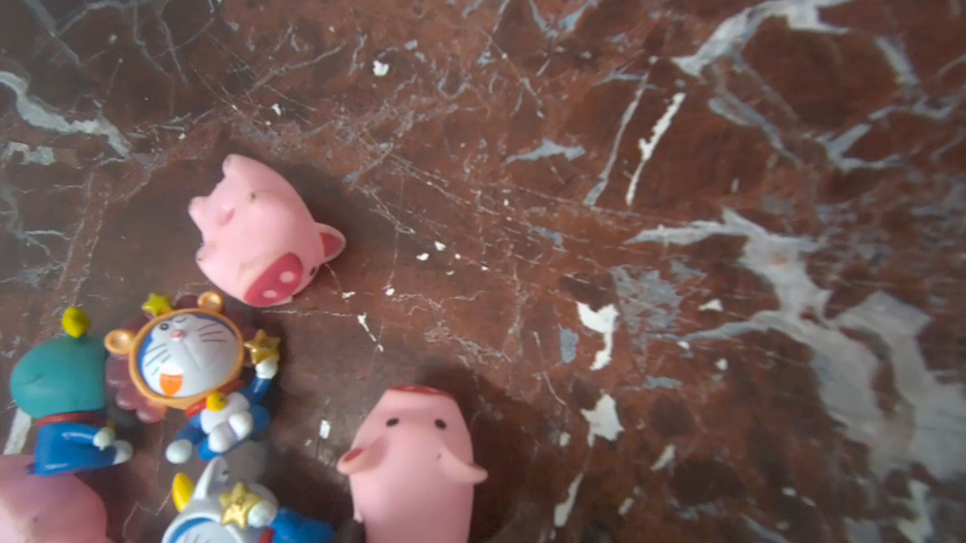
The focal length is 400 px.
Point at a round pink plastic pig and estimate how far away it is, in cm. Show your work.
Position in the image: (410, 466)
Opposite edges: (363, 522), (473, 491)
Apparent span = sqrt((473 - 363)**2 + (522 - 491)**2) = 114 px
Actual span ~ 2.5 cm
Depth = focal length * actual span / apparent span = 400 * 2.5 / 114 = 8.8 cm
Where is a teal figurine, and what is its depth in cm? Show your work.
Position in the image: (59, 373)
Opposite edges: (50, 340), (84, 471)
Apparent span = sqrt((84 - 50)**2 + (471 - 340)**2) = 135 px
Actual span ~ 4.1 cm
Depth = focal length * actual span / apparent span = 400 * 4.1 / 135 = 12.1 cm
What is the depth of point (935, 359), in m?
0.088
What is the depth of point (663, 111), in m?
0.111
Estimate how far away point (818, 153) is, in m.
0.099
